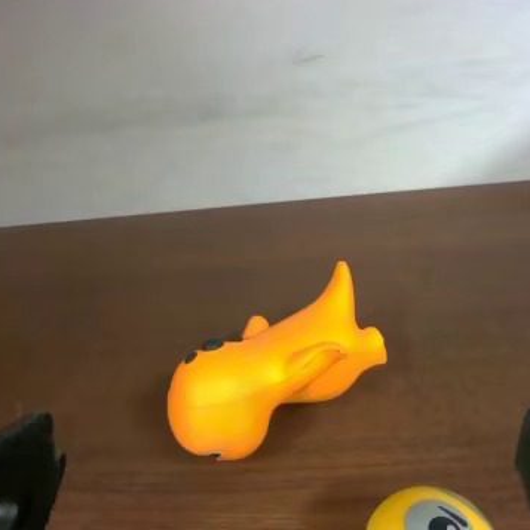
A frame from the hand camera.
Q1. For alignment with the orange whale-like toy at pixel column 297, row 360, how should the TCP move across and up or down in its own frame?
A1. You'd move 0.2 centimeters to the right and 10.2 centimeters down.

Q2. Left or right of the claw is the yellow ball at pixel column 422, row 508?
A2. Looks like right.

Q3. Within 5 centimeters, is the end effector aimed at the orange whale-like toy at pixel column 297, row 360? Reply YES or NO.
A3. NO

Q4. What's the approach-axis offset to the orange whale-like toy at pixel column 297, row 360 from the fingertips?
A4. 15.8 centimeters along the approach axis.

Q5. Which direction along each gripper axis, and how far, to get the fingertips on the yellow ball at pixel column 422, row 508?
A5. The TCP reaches the yellow ball at pixel column 422, row 508 after a tool-frame translation of 5.2 centimeters to the right, 10.3 centimeters down and 6.1 centimeters forward.

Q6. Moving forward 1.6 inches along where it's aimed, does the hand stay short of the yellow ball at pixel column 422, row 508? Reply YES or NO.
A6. YES

